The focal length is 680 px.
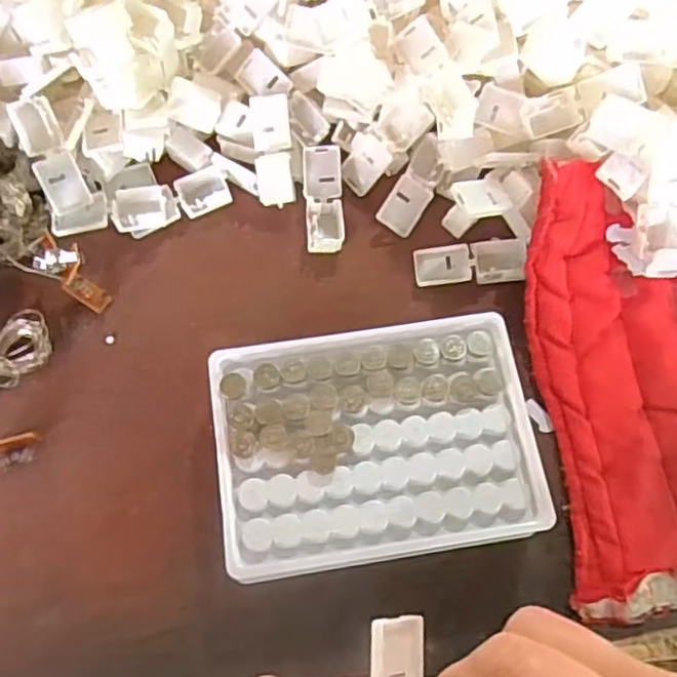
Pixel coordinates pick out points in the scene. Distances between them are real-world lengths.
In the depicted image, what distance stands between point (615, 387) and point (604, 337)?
0.025m

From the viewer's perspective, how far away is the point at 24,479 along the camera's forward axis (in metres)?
0.309

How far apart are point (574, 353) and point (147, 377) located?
0.205 m

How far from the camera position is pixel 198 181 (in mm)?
358

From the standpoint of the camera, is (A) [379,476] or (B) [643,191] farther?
(B) [643,191]

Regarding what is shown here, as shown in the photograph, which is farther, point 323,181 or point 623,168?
point 323,181

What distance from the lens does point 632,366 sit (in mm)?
322

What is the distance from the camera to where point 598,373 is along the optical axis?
0.320 m

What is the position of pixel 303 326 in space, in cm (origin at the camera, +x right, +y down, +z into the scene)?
(-1.8, -0.6, 33.8)

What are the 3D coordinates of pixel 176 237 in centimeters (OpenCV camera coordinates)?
(-8.5, -5.3, 35.6)

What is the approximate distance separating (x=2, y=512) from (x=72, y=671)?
0.077 m

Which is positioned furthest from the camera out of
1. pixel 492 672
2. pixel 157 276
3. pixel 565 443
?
pixel 157 276

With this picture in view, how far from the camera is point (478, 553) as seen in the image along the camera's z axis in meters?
0.300

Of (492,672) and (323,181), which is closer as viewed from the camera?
(492,672)

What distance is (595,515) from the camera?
0.971ft

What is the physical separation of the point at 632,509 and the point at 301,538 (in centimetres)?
14.5

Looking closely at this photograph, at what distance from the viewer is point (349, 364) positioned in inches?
11.46

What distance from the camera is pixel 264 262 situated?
35.0cm

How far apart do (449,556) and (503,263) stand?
0.143 m

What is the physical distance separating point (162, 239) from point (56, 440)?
11.4cm

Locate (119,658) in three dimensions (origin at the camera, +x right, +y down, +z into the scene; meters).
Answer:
(-0.091, 0.132, 0.281)

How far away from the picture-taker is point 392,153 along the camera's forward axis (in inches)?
13.75

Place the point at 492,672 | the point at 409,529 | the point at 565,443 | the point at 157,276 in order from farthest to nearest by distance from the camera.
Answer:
the point at 157,276
the point at 565,443
the point at 409,529
the point at 492,672
